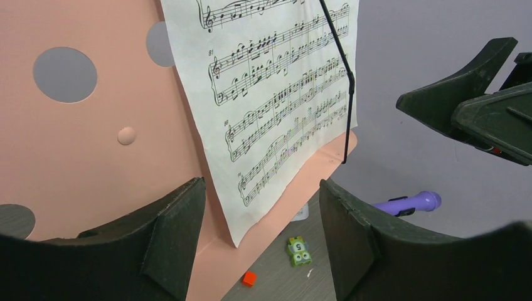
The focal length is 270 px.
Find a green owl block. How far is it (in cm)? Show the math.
Location: (298, 247)
Edge pixels: (295, 238), (302, 264)
Apparent span = sqrt((302 - 295)^2 + (264 - 238)^2) = 27 px
Real span: about 6.8 cm
Depth = focal length * real span / apparent span = 270 * 6.8 / 27 = 68.0 cm
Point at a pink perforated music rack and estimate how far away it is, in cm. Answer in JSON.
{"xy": [98, 153], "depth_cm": 11.3}
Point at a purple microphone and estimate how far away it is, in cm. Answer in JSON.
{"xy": [401, 206], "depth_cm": 59.8}
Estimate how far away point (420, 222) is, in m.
0.762
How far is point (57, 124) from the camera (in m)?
0.098
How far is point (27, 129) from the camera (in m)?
0.091
